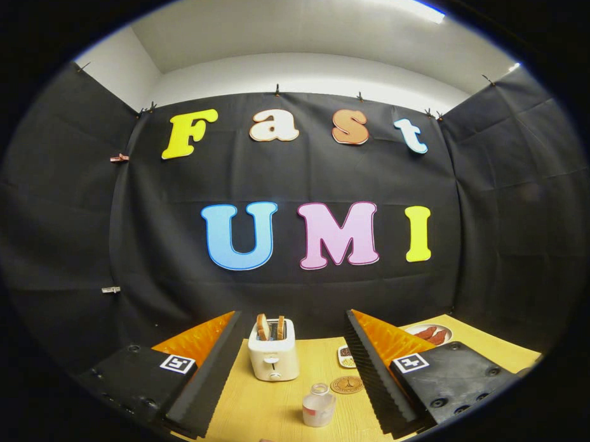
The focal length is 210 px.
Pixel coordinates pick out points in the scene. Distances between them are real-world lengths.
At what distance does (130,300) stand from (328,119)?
1448 millimetres

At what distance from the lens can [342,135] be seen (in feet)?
3.112

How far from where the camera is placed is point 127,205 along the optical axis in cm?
77.2

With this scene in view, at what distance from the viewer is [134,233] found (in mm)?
758

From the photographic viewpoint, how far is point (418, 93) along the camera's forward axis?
1.137m

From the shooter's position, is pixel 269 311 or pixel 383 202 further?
pixel 383 202

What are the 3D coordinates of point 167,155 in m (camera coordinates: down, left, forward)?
(-0.378, 0.623, 0.838)

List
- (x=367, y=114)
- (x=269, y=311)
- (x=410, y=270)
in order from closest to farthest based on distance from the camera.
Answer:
(x=269, y=311) < (x=410, y=270) < (x=367, y=114)

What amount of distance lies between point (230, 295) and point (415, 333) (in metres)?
0.756

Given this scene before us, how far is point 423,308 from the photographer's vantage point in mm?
836

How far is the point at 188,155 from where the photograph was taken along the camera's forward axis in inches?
33.39

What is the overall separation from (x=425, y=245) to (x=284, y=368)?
888mm

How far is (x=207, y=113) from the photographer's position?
35.40 inches

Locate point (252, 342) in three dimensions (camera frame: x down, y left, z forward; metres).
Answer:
(0.359, 0.112, 0.442)

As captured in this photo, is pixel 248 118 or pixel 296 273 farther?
pixel 248 118

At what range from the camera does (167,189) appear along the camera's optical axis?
31.88 inches

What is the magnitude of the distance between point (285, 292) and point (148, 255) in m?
0.638

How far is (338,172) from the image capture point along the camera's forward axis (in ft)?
2.958

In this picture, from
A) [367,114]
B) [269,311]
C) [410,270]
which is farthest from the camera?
[367,114]

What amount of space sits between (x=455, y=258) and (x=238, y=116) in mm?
1466

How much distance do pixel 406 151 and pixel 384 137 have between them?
152 millimetres

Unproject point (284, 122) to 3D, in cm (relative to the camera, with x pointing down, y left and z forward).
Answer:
(-56.9, 5.6, 93.2)

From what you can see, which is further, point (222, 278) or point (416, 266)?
point (416, 266)
